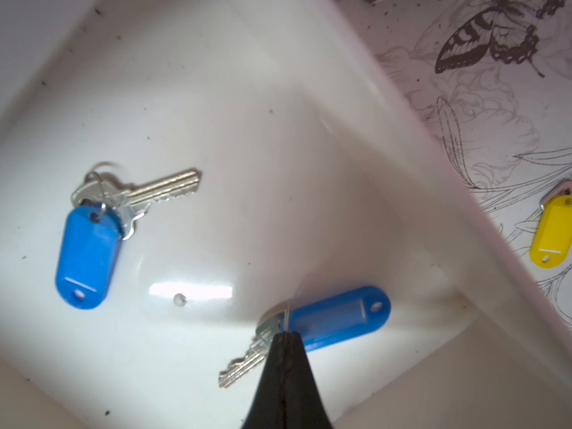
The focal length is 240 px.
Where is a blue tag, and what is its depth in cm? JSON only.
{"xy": [90, 246], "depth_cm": 10.1}
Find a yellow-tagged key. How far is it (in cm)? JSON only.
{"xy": [564, 201], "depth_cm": 16.1}
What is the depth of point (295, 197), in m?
0.10
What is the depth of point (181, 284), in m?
0.11
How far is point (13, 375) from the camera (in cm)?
12.0
